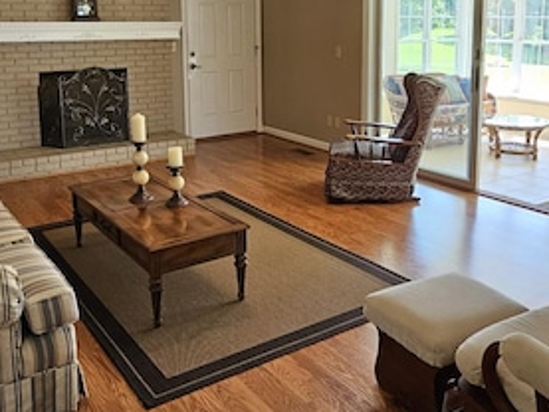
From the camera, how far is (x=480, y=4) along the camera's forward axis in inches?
176

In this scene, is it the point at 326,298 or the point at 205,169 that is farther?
the point at 205,169

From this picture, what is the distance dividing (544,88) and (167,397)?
6.38 meters

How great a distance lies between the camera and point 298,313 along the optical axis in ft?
9.98

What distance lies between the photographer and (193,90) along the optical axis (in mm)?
6711

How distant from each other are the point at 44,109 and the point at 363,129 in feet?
10.1

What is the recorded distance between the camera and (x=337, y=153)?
471cm

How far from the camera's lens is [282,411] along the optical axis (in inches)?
93.2

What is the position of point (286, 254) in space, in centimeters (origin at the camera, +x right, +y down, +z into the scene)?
(8, 27, 372)

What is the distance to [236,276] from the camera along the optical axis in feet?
11.1

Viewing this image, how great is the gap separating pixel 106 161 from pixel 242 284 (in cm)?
316

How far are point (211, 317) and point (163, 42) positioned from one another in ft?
13.8

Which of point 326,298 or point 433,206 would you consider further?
point 433,206

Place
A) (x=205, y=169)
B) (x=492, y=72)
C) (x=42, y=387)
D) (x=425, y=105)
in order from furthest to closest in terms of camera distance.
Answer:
(x=492, y=72), (x=205, y=169), (x=425, y=105), (x=42, y=387)

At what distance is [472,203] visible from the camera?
470 cm

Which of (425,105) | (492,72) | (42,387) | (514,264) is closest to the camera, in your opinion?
(42,387)

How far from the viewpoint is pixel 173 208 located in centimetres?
326

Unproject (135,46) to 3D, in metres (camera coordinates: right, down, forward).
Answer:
(-1.46, -1.70, 6.27)

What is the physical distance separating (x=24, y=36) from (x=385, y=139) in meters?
3.44

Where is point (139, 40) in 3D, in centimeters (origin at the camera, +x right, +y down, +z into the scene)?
(-142, -176, 625)

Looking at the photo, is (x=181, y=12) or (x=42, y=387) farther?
(x=181, y=12)

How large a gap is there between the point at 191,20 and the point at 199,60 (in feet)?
1.47

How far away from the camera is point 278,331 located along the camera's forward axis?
2.88m
